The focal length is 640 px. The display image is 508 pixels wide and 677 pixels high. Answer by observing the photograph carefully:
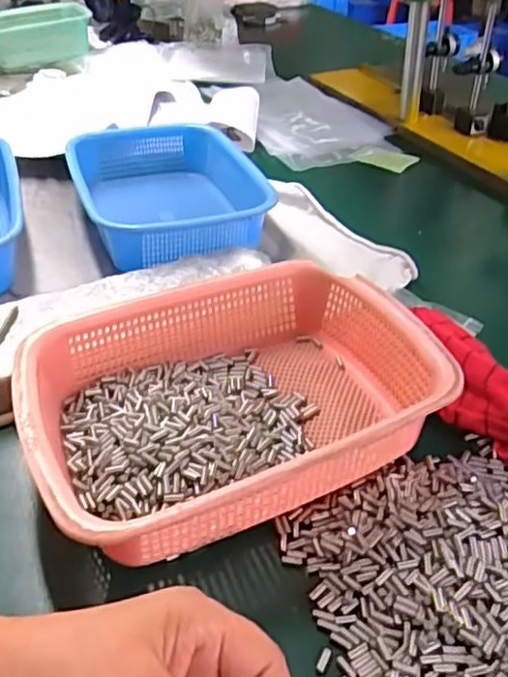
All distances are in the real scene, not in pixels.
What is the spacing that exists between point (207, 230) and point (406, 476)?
12.93 inches

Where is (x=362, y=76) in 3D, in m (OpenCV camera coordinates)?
(0.215, -0.519, 1.226)

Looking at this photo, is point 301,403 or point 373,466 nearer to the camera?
point 373,466

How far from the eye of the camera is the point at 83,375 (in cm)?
52.8

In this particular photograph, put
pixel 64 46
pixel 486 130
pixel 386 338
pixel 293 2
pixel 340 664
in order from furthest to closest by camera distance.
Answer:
pixel 293 2 → pixel 64 46 → pixel 486 130 → pixel 386 338 → pixel 340 664

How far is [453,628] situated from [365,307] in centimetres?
25.4

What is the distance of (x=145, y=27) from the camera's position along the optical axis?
1.479 meters

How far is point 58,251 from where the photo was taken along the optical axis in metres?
0.722

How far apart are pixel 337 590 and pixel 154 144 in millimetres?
646

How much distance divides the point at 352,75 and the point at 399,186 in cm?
42.7

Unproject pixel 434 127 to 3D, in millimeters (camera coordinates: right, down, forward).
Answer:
(303, -354, 1040)

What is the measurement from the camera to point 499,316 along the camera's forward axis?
730 millimetres

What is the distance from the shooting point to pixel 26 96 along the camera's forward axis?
1.121 metres

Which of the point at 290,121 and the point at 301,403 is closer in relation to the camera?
the point at 301,403

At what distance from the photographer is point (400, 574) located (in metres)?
0.409

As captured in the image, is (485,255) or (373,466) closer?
(373,466)

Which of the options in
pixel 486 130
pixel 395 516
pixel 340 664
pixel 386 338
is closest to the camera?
pixel 340 664

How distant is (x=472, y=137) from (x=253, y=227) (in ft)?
1.621

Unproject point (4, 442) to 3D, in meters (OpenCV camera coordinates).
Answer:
(-0.194, 0.080, 0.506)

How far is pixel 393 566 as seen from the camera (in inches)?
16.25

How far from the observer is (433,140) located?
102.1 cm

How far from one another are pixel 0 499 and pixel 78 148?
0.499 meters

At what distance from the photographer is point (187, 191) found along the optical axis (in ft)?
2.825
